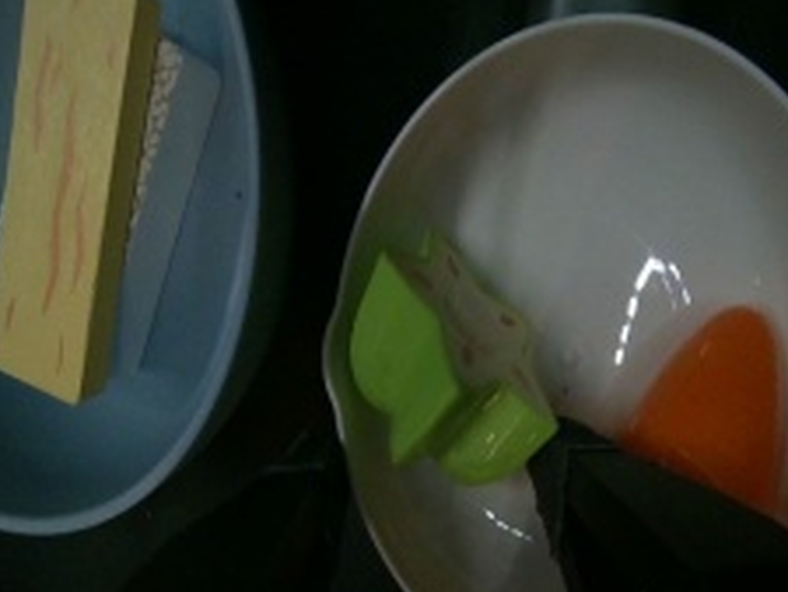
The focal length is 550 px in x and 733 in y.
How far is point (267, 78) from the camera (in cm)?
11.1
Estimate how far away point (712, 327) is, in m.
0.139
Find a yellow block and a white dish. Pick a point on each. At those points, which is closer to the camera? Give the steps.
Yellow block: at (89, 33), depth ≈ 12.1 cm
White dish: at (621, 183), depth ≈ 14.1 cm
Depths: 12.1 < 14.1
Answer: yellow block
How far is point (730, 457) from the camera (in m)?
0.132
